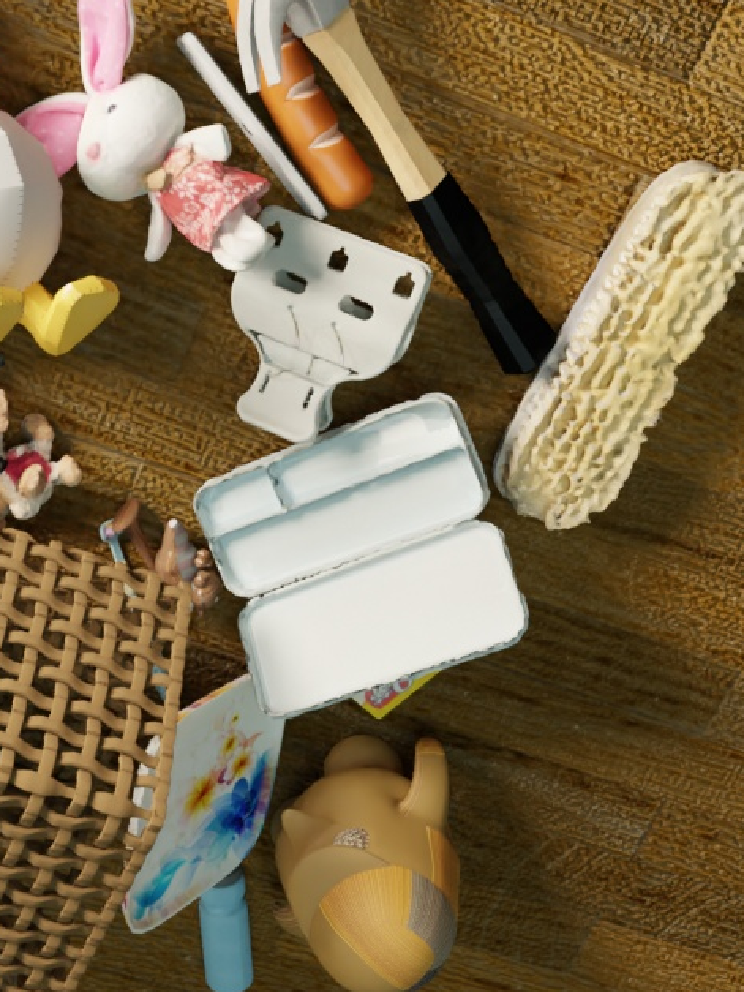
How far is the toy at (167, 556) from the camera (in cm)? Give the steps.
Edge pixels: (116, 513), (221, 589)
True size ≈ 9.6 cm
Size in the image = √((221 - 116)² + (589 - 513)²) = 130 px
Focal length ≈ 1450 px
Depth = focal length × true size / size in the image = 1450 × 9.6 / 130 = 107.1 cm
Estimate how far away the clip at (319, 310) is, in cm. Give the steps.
Edge pixels: (350, 233), (272, 434)
True size ≈ 14.7 cm
Size in the image = √((350 - 272)² + (434 - 233)²) = 216 px
Depth = focal length × true size / size in the image = 1450 × 14.7 / 216 = 98.7 cm
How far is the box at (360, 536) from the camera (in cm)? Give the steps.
Edge pixels: (219, 570), (487, 482)
True size ≈ 19.8 cm
Size in the image = √((487 - 219)² + (570 - 482)²) = 282 px
Depth = focal length × true size / size in the image = 1450 × 19.8 / 282 = 101.8 cm
